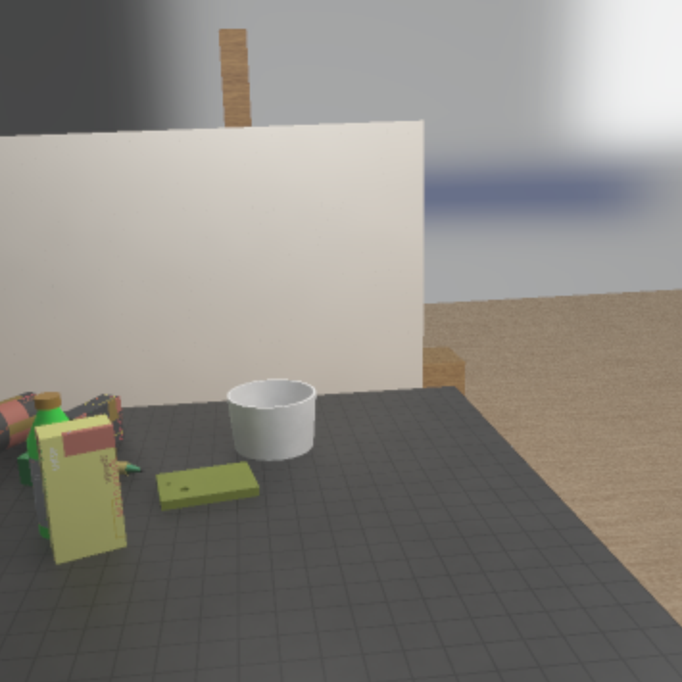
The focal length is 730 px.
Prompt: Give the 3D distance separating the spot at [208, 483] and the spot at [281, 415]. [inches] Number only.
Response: 5.7

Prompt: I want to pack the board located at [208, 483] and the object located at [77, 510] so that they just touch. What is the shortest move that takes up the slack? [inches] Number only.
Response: 2.5

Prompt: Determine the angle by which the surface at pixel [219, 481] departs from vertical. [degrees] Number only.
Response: 90

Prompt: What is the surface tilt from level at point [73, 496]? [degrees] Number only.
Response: 90

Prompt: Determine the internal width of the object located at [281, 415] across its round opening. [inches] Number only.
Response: 5.0

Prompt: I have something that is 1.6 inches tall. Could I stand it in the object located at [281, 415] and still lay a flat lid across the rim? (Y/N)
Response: Y

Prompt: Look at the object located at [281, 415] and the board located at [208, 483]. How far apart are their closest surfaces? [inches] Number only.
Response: 1.4

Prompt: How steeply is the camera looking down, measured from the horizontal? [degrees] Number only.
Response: 15

